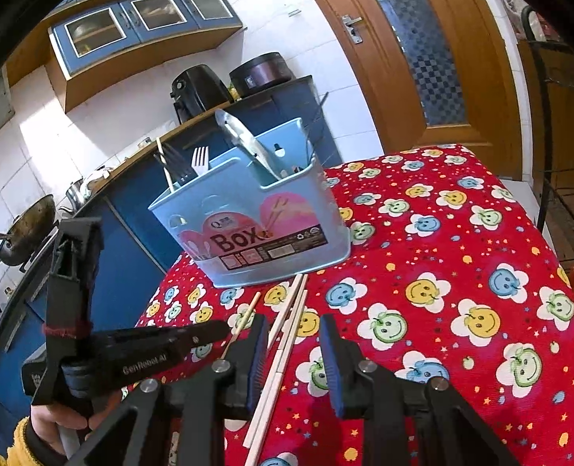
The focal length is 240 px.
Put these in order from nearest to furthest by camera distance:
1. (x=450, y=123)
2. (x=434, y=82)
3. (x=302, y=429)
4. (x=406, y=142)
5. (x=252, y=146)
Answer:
(x=302, y=429)
(x=252, y=146)
(x=434, y=82)
(x=450, y=123)
(x=406, y=142)

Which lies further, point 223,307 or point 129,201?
point 129,201

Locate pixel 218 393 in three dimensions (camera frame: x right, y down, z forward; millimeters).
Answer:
(-23, 51, 64)

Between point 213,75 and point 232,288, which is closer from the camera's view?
point 232,288

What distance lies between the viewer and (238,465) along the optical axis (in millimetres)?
114

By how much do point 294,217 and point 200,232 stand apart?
0.104 meters

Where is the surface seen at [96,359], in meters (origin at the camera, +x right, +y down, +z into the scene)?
(-0.108, 0.066, 0.090)

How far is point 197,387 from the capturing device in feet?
0.204

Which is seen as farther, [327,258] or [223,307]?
[223,307]

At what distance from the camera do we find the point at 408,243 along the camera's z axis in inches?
8.72

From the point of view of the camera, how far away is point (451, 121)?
97.4 centimetres

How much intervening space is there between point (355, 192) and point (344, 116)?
1207mm

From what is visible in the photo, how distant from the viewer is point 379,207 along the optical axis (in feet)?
0.957

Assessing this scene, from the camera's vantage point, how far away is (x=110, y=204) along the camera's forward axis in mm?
552

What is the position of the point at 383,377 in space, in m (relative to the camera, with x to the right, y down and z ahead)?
(0.033, 0.048, 0.066)

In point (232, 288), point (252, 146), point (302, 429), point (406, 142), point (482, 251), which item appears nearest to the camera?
point (302, 429)

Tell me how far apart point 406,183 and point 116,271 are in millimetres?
719

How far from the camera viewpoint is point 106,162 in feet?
2.953

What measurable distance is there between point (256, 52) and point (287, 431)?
175.3 cm

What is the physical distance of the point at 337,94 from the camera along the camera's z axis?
1.253 meters

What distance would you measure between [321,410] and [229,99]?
4.074 ft

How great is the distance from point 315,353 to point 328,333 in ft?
0.305

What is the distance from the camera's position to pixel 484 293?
0.138m
